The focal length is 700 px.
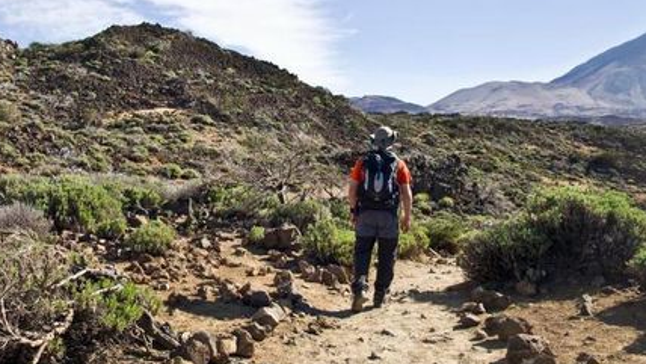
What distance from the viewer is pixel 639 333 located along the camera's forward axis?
485 centimetres

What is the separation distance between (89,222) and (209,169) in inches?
484

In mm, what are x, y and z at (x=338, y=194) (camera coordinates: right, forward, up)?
(353, 14201, -242)

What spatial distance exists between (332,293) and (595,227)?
2669mm

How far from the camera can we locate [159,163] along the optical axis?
21.3 meters

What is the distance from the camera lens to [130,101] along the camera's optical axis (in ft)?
96.8

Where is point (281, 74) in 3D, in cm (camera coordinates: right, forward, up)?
(-227, 4142, 621)

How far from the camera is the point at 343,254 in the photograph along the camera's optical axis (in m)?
7.42

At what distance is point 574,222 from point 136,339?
4347 millimetres

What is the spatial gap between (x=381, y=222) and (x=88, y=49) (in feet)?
106

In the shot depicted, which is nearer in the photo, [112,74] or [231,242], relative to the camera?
[231,242]

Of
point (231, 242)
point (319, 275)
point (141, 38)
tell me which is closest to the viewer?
point (319, 275)

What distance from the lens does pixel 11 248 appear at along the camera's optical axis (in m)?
5.62

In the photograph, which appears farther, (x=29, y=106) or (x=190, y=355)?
(x=29, y=106)

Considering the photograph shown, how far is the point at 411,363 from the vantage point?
15.2 ft

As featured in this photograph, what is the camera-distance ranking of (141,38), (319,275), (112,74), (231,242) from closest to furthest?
(319,275), (231,242), (112,74), (141,38)

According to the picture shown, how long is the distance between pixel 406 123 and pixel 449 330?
38.2 meters

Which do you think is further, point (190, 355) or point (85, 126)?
point (85, 126)

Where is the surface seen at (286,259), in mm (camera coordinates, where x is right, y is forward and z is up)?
(-364, 7535, -809)

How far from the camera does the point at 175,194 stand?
10142 millimetres

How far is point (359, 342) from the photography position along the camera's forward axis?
5082mm

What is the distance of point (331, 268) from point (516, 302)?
6.21 feet

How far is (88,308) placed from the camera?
4.19 m
